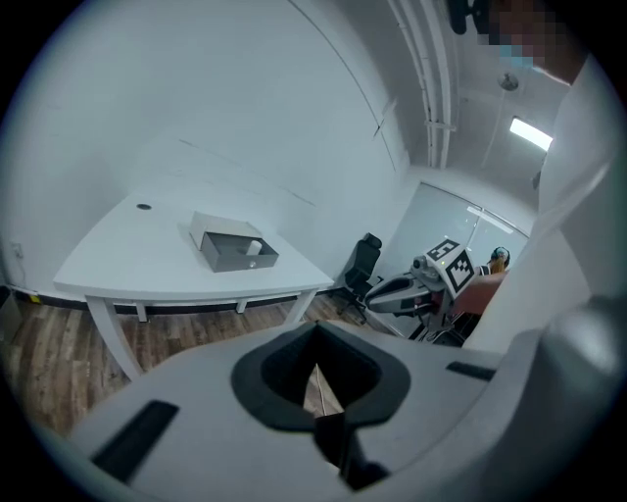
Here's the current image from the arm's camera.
(1) Of the two, pixel (298, 145) and pixel (341, 267), which is closest to the camera?
Solution: Pixel (298, 145)
(2) Which is farther away in this picture, pixel (229, 317) or pixel (240, 297)?
Solution: Pixel (229, 317)
(3) How far does pixel (302, 201) lie from the point of view of this shot? Round it. Write numbers in words.
Solution: One hundred eight centimetres
(4) Could you estimate how far pixel (321, 214) is from the camera? Round it. Write numbers in words.
Solution: One hundred thirty centimetres
(5) Given 100 centimetres, is pixel (366, 287) nearer the camera than that? (Y/N)
Solution: N
